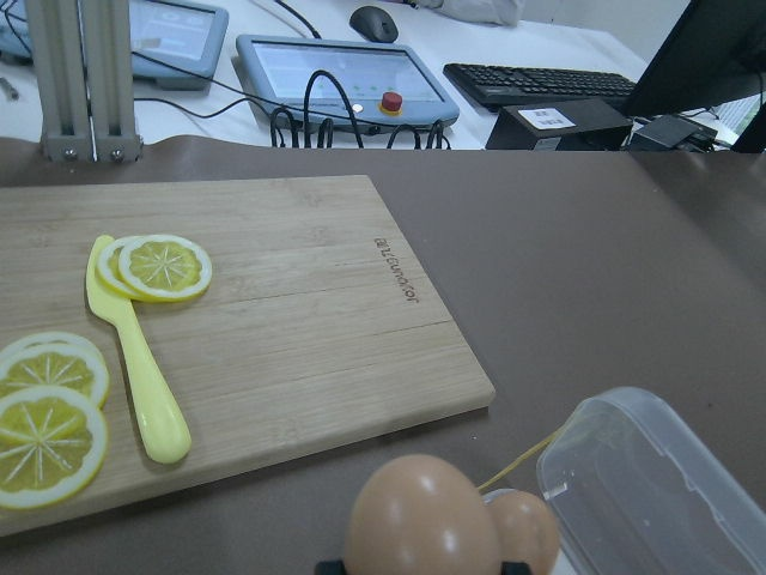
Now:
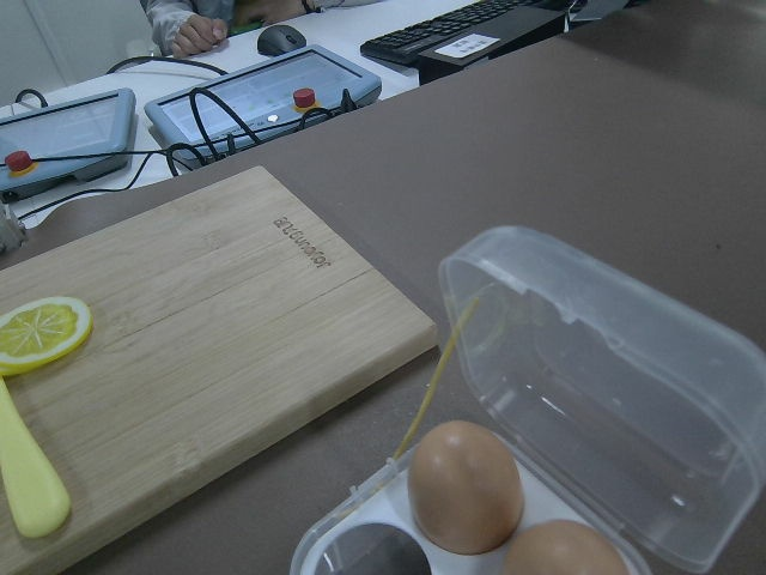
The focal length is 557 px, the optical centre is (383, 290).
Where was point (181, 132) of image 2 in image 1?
[269, 82]
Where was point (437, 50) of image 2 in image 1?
[520, 111]
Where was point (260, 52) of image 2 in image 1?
[352, 25]
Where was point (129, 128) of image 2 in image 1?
[218, 53]
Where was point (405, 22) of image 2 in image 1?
[487, 57]
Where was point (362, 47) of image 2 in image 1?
[446, 66]
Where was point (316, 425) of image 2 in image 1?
[383, 440]
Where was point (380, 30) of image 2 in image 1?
[464, 55]
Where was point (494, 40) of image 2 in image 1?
[570, 123]
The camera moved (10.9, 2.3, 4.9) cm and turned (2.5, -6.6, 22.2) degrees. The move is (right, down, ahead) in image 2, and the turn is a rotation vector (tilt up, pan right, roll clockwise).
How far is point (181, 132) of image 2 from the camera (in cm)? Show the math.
Match in image 1: (269, 82)
Lens distortion: small
Corrected for the turn = (269, 82) rotated by (-2.5, 6.6, -22.2) degrees = (272, 157)
Parallax in x = 272 − 181 = 91 px
Pixels from centre = 272 − 383 = -111 px
Depth = (focal length × move right − pixels from centre × move ahead) ÷ parallax = (557 × 10.9 − (-111) × 4.9) ÷ 91 = (6071.3 − (-543.9)) ÷ 91 = 6615.2 ÷ 91 = 72.7 cm
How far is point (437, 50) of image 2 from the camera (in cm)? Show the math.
Match in image 1: (520, 111)
Lens distortion: small
Corrected for the turn = (520, 111) rotated by (-2.5, 6.6, -22.2) degrees = (511, 81)
Parallax in x = 511 − 437 = 74 px
Pixels from centre = 511 − 383 = 128 px
Depth = (focal length × move right − pixels from centre × move ahead) ÷ parallax = (557 × 10.9 − 128 × 4.9) ÷ 74 = (6071.3 − 627.2) ÷ 74 = 5444.1 ÷ 74 = 73.6 cm
